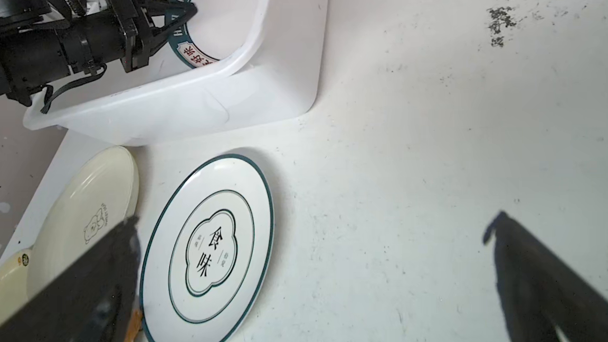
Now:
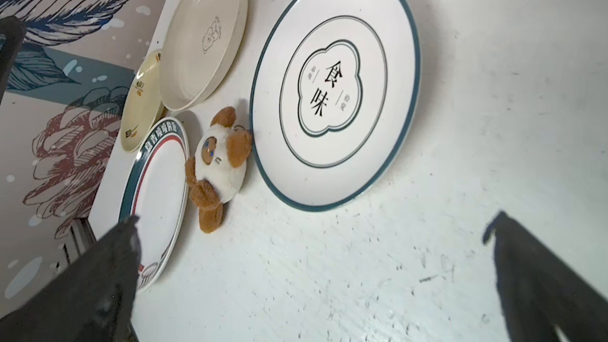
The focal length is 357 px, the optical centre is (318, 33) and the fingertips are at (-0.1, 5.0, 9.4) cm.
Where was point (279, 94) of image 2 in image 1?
[169, 265]
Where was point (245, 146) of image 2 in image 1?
[135, 324]
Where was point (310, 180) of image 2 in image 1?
[196, 335]
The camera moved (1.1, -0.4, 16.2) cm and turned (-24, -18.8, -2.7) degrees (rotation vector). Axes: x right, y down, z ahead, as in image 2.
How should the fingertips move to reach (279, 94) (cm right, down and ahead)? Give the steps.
Same point in image 1: (169, 265)
Lens distortion: small, but non-square pixels can throw off triangulation
Depth by eye: about 33.7 cm
Right of the camera: about -3.6 cm
Down from the camera: about 5.5 cm
From the fingertips = (right, down, depth) - fingertips = (-3.6, 5.5, 33.7) - (-0.1, 5.0, 9.4) = (-3.5, 0.5, 24.3) cm
Would the fingertips close on that exact spot? no
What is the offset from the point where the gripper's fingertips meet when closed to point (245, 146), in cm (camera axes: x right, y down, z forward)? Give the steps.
Same point in image 1: (135, 324)
Lens distortion: small, but non-square pixels can throw off triangulation
Depth by eye: about 31.6 cm
Right of the camera: about -6.4 cm
Down from the camera: about 9.4 cm
From the fingertips = (right, down, depth) - fingertips = (-6.4, 9.4, 31.6) - (-0.1, 5.0, 9.4) = (-6.3, 4.4, 22.2) cm
Would the fingertips close on that exact spot? no
